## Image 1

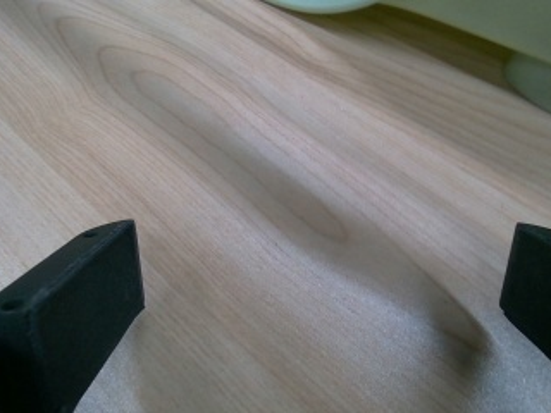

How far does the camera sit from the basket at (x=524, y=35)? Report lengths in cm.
11.9 cm
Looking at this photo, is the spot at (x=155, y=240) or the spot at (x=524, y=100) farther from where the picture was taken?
The spot at (x=524, y=100)
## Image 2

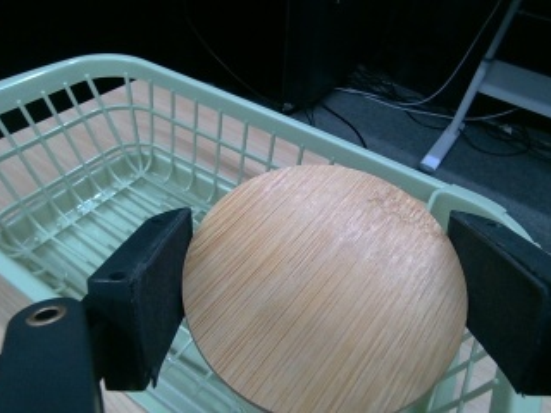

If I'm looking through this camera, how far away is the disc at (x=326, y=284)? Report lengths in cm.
7.9 cm
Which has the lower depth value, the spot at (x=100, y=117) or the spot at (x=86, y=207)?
The spot at (x=86, y=207)
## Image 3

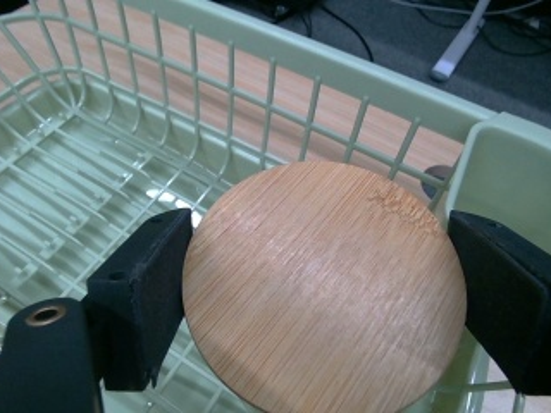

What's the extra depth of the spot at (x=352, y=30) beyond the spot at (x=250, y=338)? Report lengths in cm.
146.3 cm
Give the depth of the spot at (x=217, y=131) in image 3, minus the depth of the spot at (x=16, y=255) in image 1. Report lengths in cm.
18.0 cm
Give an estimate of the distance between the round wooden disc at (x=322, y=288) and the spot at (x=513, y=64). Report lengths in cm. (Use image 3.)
179.3 cm
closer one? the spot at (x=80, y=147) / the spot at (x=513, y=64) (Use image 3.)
The spot at (x=80, y=147)
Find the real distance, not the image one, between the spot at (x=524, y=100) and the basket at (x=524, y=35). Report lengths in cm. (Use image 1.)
3.2 cm
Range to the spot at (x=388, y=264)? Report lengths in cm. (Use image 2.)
8.2 cm
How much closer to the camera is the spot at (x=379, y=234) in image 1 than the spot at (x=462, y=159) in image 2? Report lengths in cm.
155.7 cm
